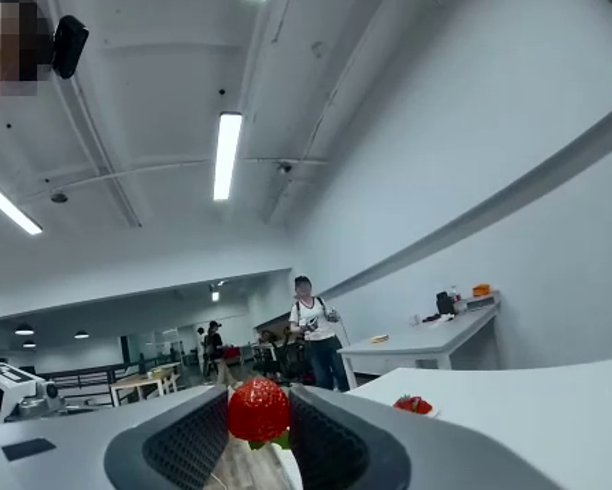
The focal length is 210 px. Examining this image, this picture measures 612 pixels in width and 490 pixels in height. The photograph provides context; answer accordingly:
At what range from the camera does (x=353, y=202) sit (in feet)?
8.691

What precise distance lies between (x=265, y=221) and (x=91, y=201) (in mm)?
3038

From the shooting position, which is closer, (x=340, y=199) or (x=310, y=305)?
(x=310, y=305)

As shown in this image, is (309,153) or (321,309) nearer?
(321,309)

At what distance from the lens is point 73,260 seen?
2.123m

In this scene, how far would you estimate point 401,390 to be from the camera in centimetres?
56.1

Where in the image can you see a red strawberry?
[260,412]

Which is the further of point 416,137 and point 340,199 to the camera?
point 340,199

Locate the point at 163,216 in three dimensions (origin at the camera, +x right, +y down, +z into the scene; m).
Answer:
(-2.443, -0.593, 3.126)

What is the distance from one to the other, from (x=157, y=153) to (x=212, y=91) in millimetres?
1036

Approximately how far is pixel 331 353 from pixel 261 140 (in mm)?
2759

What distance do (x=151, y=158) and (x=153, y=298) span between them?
3668 mm

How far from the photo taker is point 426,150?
176.4cm

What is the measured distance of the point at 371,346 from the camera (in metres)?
1.496

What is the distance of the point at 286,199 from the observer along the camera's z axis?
3632mm

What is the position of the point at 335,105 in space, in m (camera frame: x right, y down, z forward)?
(0.381, -1.579, 2.236)

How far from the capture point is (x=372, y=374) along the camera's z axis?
8.549 feet

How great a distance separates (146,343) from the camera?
12.407ft
